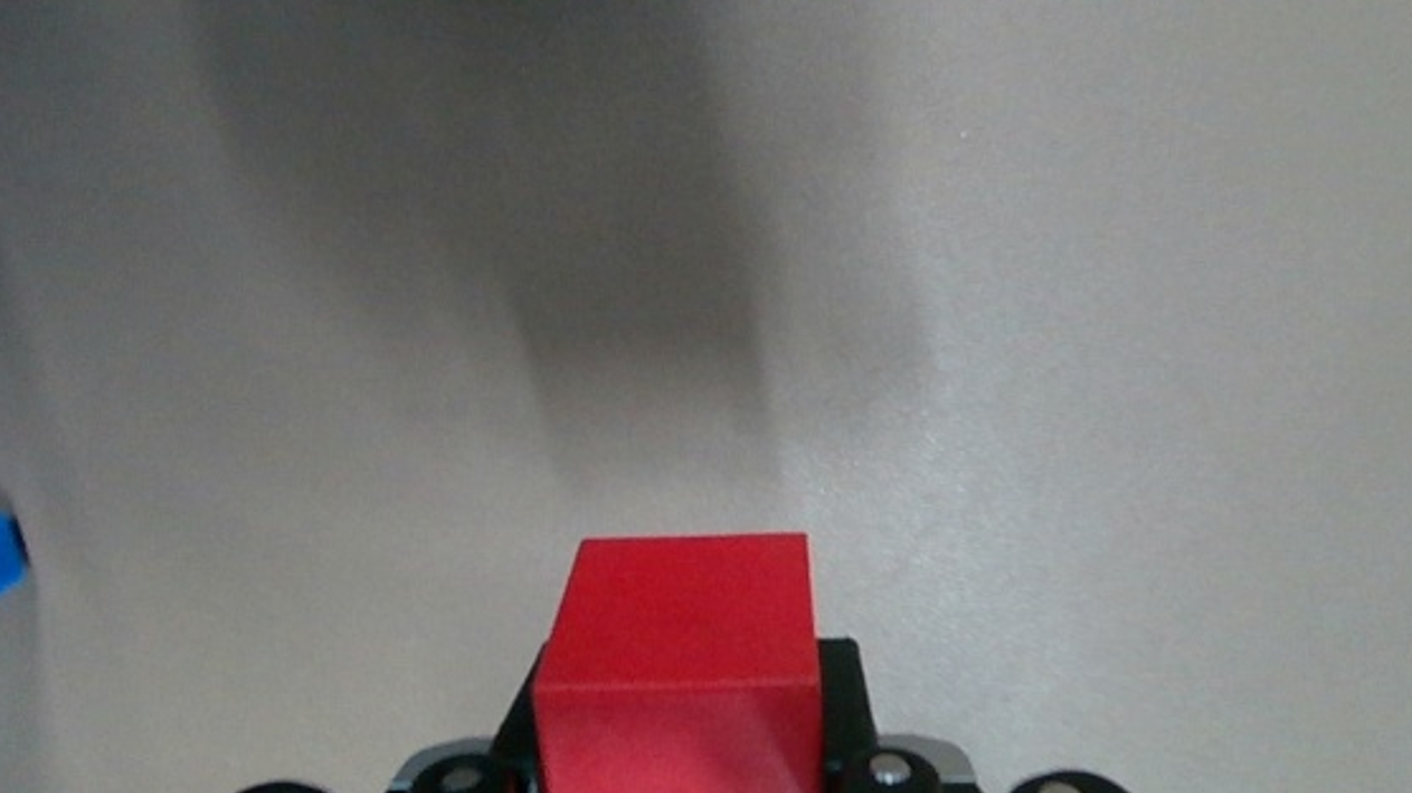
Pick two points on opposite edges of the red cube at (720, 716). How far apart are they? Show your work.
Physical span ≈ 3.4 cm
Endpoints: (539, 722), (820, 713)
Span in the image = √((820 − 539)² + (722 − 713)²) = 281 px
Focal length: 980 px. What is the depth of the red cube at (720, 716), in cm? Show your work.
Depth = focal length × physical span ÷ span in the image = 980 × 3.4 ÷ 281 = 11.9 cm
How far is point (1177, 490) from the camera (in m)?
0.23
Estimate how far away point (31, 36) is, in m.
0.21
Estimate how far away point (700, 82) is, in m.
0.21
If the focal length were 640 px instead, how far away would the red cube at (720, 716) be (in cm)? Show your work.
Depth = focal length × physical span ÷ span in the image = 640 × 3.4 ÷ 281 = 7.7 cm
